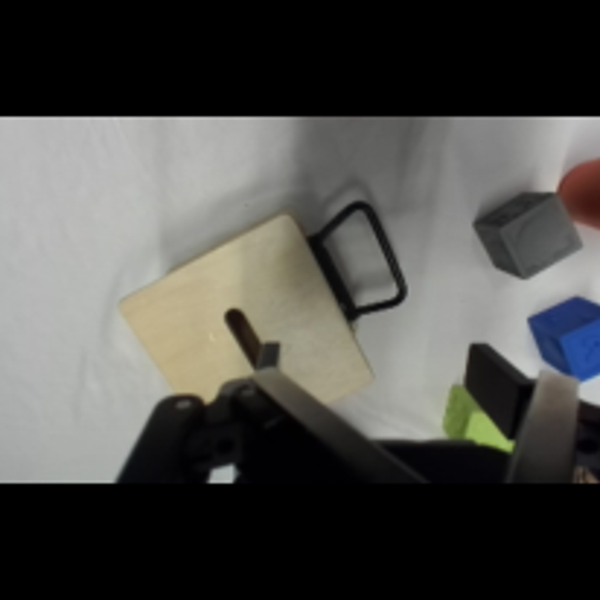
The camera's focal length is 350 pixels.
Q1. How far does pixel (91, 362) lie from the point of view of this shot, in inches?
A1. 16.0

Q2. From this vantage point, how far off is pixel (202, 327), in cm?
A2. 28.4

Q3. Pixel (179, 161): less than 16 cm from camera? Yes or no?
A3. No

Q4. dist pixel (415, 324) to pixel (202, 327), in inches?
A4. 9.1

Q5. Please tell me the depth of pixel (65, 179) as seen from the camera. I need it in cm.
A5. 35.6

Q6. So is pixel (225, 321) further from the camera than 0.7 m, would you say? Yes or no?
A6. No

